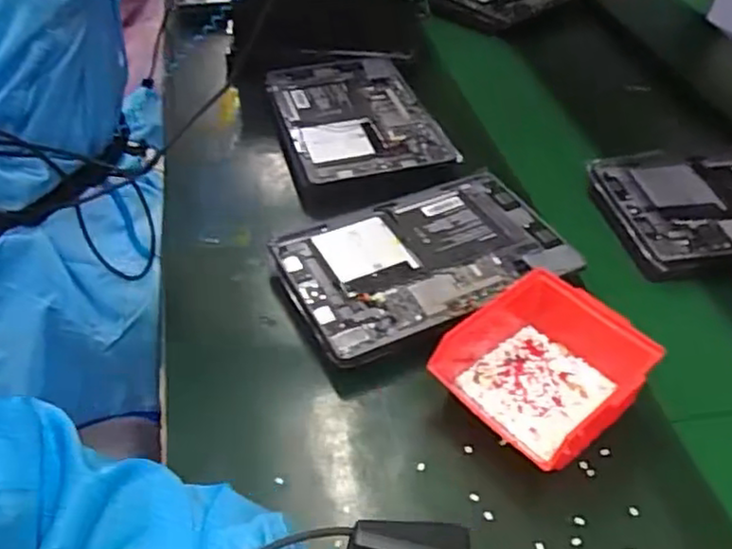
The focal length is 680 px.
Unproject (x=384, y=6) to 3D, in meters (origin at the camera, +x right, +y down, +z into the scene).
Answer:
(0.024, -0.341, 0.878)

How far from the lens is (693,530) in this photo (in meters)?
0.478

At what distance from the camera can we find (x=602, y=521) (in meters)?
0.480

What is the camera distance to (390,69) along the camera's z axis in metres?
0.902

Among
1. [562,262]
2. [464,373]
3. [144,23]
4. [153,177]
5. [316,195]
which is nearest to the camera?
[464,373]

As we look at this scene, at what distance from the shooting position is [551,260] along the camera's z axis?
2.069 ft

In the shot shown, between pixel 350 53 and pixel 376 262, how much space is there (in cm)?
41.6

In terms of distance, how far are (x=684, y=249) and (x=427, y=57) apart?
1.430 ft

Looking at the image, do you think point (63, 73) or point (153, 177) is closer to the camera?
point (63, 73)

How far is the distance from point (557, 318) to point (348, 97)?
1.344 ft

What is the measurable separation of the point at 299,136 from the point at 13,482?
21.00 inches

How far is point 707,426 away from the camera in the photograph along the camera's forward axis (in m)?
0.549

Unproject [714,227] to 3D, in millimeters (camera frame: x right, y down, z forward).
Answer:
(350, -47, 693)

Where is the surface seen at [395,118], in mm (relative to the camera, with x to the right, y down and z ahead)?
(36, -188, 832)

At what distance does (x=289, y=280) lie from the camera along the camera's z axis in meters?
0.613

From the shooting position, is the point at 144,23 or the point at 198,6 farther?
the point at 144,23

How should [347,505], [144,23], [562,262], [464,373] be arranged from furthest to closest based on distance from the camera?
[144,23]
[562,262]
[464,373]
[347,505]

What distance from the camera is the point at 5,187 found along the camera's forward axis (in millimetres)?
687

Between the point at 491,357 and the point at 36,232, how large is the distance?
0.501 m

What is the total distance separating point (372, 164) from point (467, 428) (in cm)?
33.3

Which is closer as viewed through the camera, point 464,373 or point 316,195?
point 464,373

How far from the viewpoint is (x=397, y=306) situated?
593mm

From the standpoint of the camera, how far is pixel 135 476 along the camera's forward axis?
42.0cm
